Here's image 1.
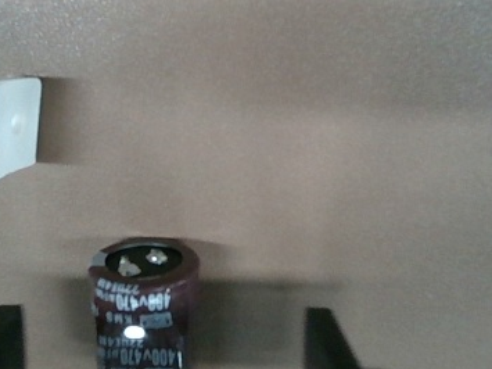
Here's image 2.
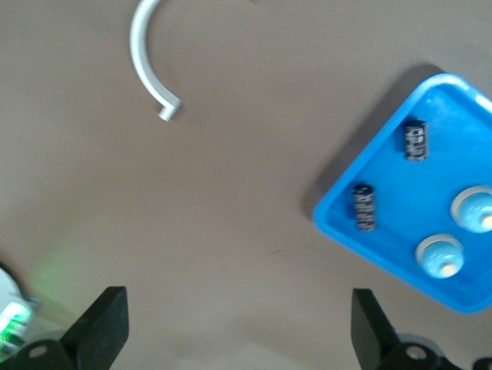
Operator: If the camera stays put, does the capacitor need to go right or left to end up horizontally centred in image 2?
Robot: left
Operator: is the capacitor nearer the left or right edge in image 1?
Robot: left
